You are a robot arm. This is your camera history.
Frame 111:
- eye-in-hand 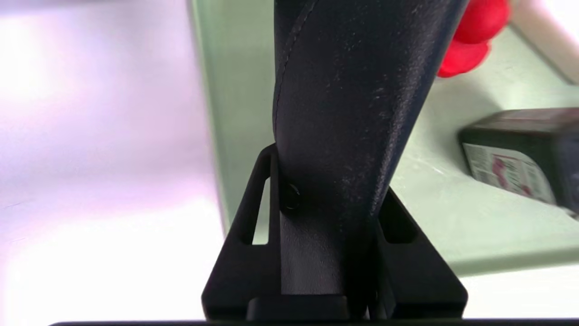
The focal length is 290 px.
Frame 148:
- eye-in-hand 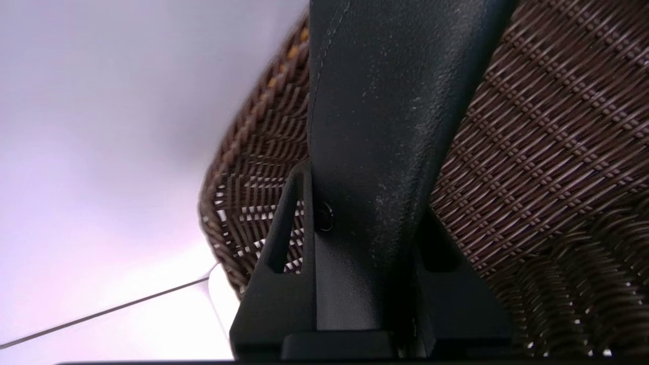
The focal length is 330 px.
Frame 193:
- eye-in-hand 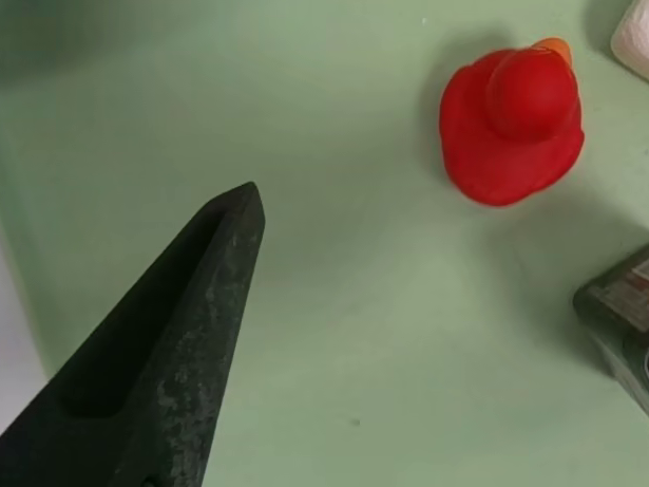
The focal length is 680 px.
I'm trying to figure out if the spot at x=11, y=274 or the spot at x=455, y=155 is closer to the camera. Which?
spot at x=455, y=155

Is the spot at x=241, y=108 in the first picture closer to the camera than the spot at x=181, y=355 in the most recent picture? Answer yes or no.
no

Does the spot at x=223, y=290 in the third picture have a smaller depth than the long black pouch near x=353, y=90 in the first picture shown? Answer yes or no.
no

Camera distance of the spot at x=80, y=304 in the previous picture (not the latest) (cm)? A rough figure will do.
33

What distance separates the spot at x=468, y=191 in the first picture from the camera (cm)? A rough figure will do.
22

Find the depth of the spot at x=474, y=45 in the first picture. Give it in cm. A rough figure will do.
18

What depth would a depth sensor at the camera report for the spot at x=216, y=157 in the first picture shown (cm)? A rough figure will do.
21

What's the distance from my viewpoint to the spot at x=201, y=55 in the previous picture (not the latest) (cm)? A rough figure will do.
19

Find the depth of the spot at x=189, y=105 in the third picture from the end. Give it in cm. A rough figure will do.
21

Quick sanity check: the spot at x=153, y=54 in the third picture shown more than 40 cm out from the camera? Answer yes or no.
no

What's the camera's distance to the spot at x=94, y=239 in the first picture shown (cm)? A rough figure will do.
22

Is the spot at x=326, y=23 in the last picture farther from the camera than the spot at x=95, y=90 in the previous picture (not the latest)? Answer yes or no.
yes

